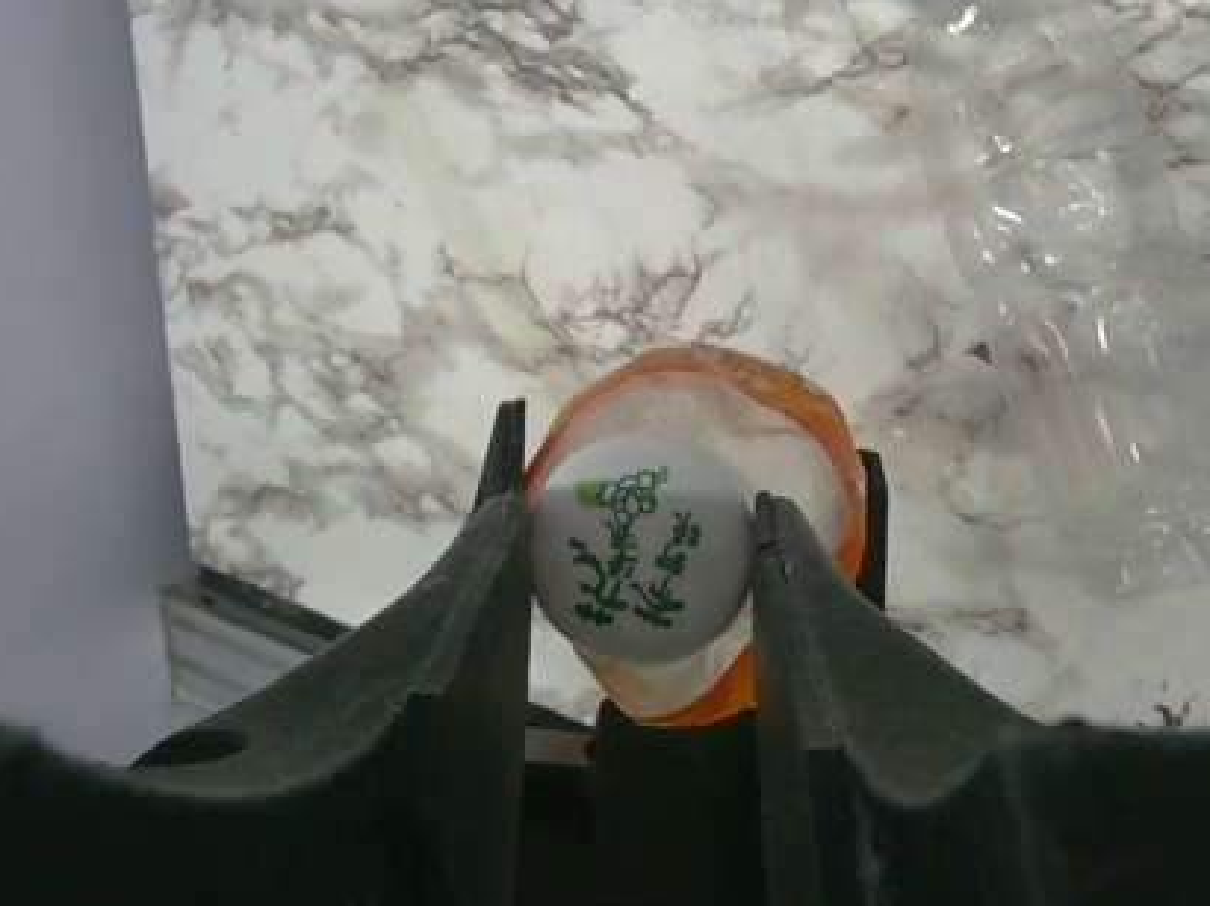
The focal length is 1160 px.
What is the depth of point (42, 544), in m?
0.69
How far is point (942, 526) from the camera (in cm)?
42.0
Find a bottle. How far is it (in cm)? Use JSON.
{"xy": [1034, 137], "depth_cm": 37.1}
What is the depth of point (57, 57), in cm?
65.9
